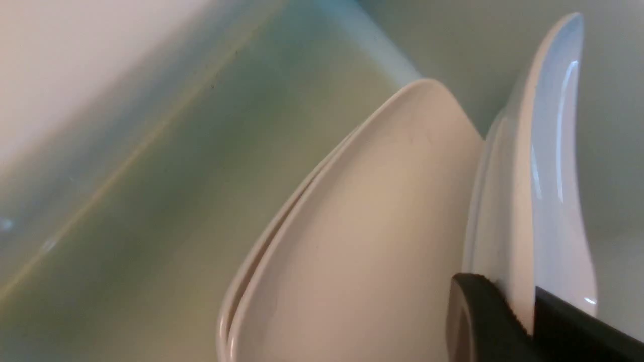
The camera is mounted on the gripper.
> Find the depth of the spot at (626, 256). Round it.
About 36 centimetres.
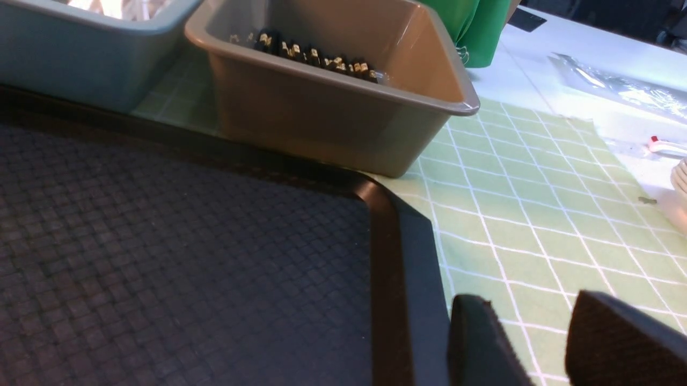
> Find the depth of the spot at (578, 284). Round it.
About 38 centimetres.
